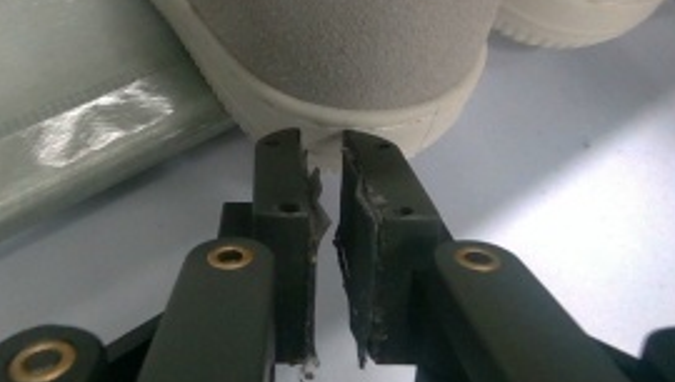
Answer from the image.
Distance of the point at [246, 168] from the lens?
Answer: 13.6 cm.
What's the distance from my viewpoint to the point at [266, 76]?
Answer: 10.1 cm.
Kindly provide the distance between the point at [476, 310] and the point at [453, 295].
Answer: 0.4 cm.
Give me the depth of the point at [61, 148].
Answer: 12.3 cm.
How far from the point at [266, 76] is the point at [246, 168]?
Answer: 4.0 cm.
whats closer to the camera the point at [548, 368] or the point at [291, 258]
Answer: The point at [548, 368].
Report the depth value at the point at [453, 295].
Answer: 6.8 cm.
